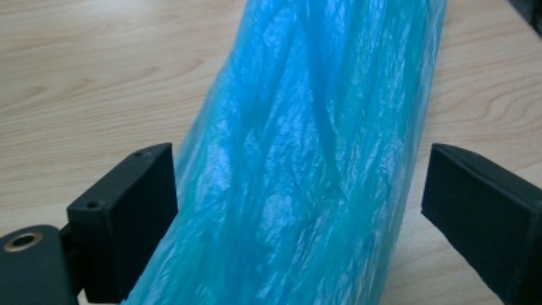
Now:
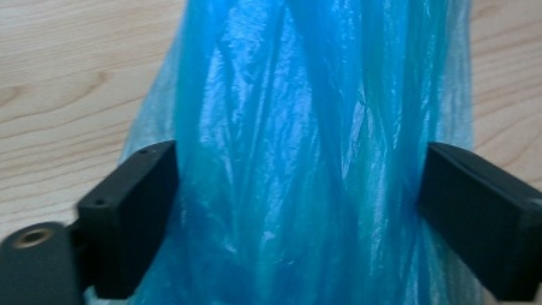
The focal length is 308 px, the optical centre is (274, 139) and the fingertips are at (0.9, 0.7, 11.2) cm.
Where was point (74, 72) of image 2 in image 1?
[183, 58]
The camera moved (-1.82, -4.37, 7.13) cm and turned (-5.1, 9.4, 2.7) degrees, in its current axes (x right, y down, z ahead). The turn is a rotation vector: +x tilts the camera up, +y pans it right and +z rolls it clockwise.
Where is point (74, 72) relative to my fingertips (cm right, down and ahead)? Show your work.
In image 1: (183, 58)
Lens distortion: small
Corrected for the turn = (183, 58) rotated by (5.1, -9.4, -2.7) degrees = (116, 27)
Shift in y = 27 - 72 = -45 px
Pixels from centre = 27 - 139 = -112 px
Depth = (focal length · move down - pixels from centre · move ahead) / shift = (308 · (-4.37) - (-112) · 7.13) / (-45) = (-1345.96 - (-798.56)) / (-45) = -547.4 / (-45) = 12.2 cm
Right of the camera = (x - centre x) · depth / focal length = (74 - 274) · 12.2 / 308 = -7.9 cm
Down from the camera = (y - centre y) · depth / focal length = (72 - 139) · 12.2 / 308 = -2.7 cm
From the fingertips = (right, down, depth) - fingertips = (-7.9, -2.7, 12.2) - (0.9, 0.7, 11.2) = (-8.8, -3.4, 1.0) cm
Would closing now pinch that exact spot? no
